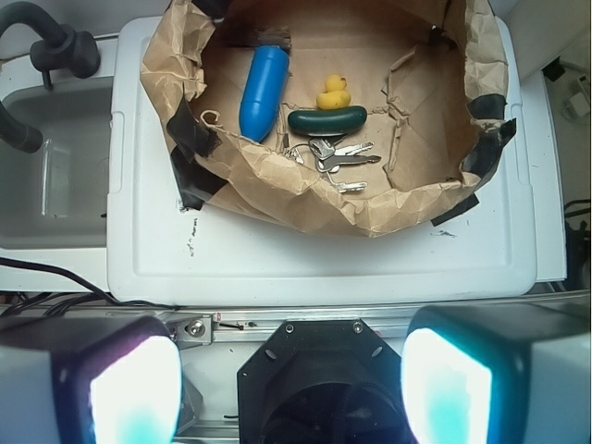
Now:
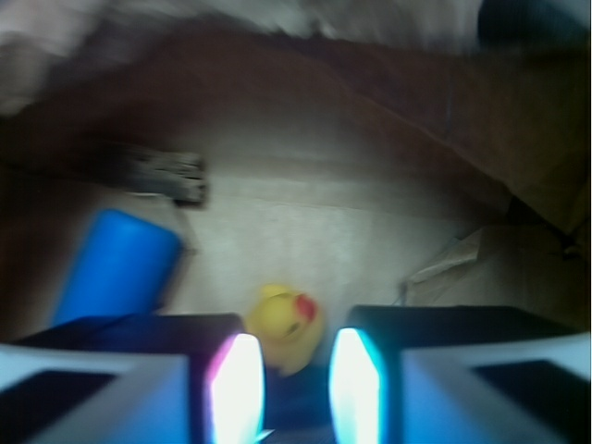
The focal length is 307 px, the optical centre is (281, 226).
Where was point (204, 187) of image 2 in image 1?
[291, 44]
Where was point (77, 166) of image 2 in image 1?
[224, 40]
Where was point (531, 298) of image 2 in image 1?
[442, 75]
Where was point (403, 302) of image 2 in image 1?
[387, 86]
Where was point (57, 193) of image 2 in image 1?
[212, 56]
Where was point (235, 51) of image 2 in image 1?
out of view
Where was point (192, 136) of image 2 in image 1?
[283, 19]
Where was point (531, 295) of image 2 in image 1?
[442, 74]
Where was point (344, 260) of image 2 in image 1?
[359, 70]
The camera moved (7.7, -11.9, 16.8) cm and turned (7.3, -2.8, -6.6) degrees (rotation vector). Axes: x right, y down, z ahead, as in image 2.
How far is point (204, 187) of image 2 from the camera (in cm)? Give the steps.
In image 1: (291, 44)
Lens distortion: small
Corrected for the turn = (291, 44) rotated by (-7.3, 2.8, 6.6) degrees = (322, 96)
Shift in x = 322 - 204 = 118 px
Pixels from centre = 322 - 281 = 41 px
Depth = (focal length × move right - pixels from centre × move ahead) / shift = (307 × 7.7 - 41 × 16.8) / 118 = (2363.9 - 688.8) / 118 = 1675.1 / 118 = 14.2 cm
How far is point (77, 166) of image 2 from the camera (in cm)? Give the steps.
In image 1: (224, 40)
Lens distortion: too large to triangulate
Estimated depth ≈ 14.3 cm
